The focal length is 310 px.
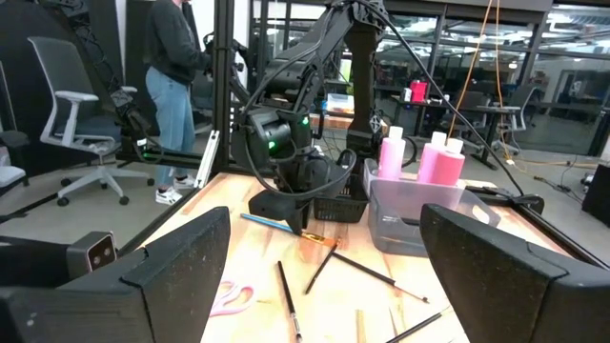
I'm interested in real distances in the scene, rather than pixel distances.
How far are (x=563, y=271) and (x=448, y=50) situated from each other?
15.169 ft

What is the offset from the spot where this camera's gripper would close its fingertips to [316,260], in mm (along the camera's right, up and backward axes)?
(8, -117, -365)

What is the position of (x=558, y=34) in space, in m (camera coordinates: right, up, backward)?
(3.198, 1.730, -3.870)

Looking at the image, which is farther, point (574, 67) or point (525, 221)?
point (574, 67)

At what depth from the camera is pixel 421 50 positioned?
4.061 meters

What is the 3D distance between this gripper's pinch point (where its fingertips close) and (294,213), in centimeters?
35.3

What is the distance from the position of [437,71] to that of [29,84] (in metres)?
4.283

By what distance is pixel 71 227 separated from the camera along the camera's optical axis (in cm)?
202.3

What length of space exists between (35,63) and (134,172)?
3.555ft

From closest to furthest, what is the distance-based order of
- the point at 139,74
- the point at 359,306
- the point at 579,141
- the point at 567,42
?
the point at 359,306 < the point at 139,74 < the point at 567,42 < the point at 579,141

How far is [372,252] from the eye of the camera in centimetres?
50.9

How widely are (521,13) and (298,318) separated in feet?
15.218

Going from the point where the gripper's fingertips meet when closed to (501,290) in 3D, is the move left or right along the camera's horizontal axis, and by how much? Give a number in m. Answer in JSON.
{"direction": "right", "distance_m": 0.038}

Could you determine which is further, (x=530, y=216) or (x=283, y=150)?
(x=530, y=216)

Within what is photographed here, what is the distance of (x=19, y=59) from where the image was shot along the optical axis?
7.211ft

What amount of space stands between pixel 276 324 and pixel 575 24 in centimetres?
524.3

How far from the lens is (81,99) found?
6.634 ft

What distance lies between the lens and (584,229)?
8.567 ft

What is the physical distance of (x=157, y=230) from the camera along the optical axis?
51.5 cm

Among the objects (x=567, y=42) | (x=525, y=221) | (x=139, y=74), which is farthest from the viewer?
(x=567, y=42)

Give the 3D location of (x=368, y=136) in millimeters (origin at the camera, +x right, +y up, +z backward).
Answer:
(143, 79, -695)

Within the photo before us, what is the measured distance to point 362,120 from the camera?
0.688m

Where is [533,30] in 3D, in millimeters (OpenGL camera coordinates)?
(2836, 1748, -3802)

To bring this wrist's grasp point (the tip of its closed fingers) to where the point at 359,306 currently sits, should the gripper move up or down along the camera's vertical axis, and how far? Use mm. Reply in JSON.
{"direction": "down", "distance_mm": 152}

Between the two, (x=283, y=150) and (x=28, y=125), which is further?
(x=28, y=125)

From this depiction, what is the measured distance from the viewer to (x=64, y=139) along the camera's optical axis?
6.863 ft

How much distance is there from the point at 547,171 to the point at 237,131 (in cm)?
456.3
